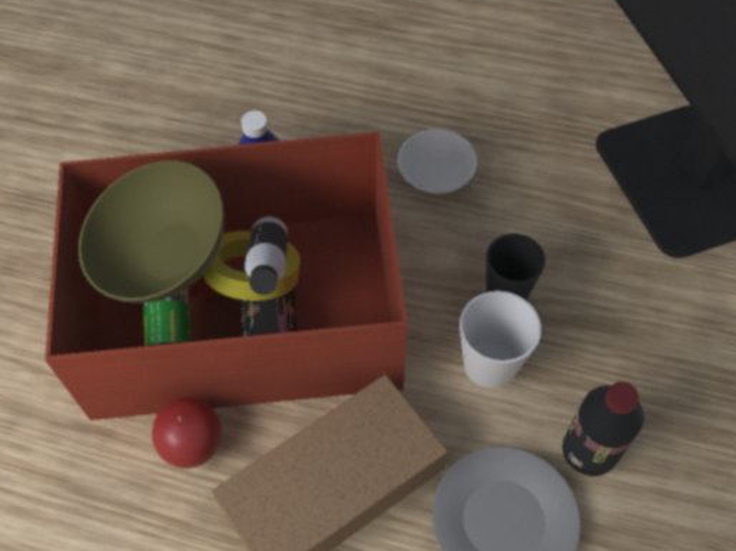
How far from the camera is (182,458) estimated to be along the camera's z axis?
98.6 cm

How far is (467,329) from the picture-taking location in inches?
41.74

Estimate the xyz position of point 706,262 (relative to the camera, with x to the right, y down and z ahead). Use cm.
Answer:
(43.4, -1.6, 117.2)

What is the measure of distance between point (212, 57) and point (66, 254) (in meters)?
0.471

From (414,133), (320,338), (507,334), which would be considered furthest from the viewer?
(414,133)

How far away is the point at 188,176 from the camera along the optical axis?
1.026 meters

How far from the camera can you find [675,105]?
1.306 m

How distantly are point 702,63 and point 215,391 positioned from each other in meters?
0.703

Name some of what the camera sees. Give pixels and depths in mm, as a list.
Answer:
- bowl [152,232]: 1051 mm
- cup [513,265]: 1121 mm

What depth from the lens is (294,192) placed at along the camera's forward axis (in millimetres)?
1148

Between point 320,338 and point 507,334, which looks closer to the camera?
point 320,338

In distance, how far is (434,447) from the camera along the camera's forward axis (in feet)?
3.224

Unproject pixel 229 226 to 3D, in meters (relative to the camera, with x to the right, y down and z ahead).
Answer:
(-0.185, -0.065, 1.197)

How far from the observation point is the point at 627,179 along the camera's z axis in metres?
1.228

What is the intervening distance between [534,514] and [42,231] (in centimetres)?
73.8

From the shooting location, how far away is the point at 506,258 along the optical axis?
1.110m

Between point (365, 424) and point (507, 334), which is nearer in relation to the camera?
point (365, 424)

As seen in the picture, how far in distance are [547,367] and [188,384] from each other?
1.416ft
